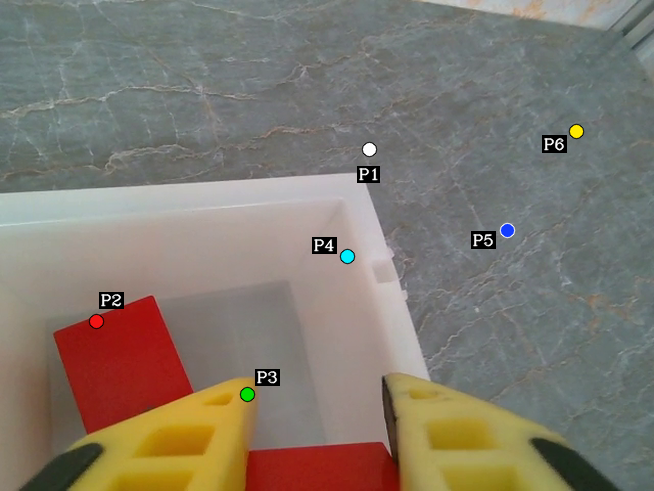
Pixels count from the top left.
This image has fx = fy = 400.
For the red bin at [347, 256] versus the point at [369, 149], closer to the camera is the red bin at [347, 256].
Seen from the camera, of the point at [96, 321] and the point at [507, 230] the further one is the point at [507, 230].
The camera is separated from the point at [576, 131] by 31.8 cm.
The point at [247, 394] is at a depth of 8.1 cm.
